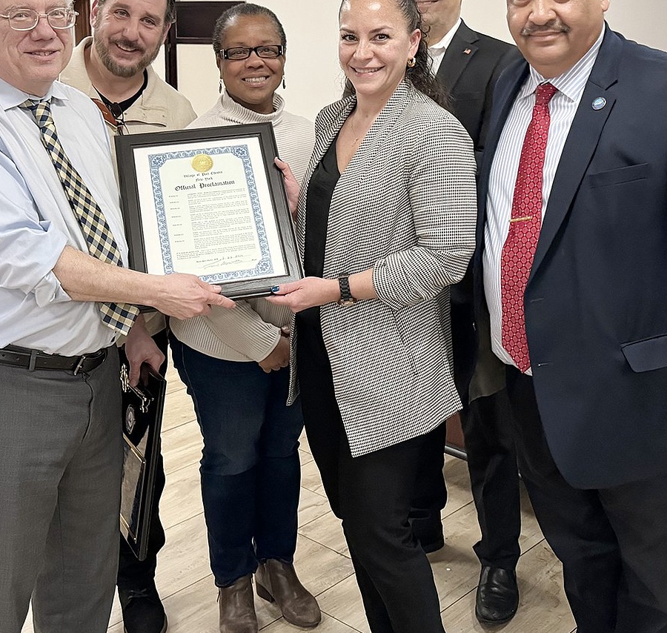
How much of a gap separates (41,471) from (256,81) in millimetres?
1029

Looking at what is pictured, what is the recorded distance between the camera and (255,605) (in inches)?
99.1

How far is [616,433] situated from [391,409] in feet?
1.43

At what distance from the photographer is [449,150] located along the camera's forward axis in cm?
171

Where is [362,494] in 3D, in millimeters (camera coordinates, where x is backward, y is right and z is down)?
(-1832, 62, 376)

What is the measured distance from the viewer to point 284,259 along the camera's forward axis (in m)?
1.86

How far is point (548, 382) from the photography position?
1687mm

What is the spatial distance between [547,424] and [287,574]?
1069 mm

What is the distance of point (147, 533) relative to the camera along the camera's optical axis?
2042 millimetres

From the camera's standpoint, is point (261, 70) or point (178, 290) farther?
point (261, 70)

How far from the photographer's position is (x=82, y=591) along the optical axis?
192 centimetres

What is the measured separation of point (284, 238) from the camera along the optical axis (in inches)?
74.0

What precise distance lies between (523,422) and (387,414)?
12.9 inches

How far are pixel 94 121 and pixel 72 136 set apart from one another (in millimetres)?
118

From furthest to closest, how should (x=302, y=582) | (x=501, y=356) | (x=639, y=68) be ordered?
(x=302, y=582) > (x=501, y=356) > (x=639, y=68)

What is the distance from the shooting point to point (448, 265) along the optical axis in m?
1.71

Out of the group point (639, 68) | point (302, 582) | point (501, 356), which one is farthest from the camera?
point (302, 582)

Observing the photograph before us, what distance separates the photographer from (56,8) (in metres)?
1.62

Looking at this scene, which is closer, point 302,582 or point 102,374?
point 102,374

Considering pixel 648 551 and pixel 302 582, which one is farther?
pixel 302 582

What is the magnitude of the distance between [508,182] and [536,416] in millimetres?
500

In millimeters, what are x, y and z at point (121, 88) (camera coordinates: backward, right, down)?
(-2189, -542, -583)

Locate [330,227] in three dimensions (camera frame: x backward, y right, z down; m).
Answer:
(-1.79, -0.01, -0.19)
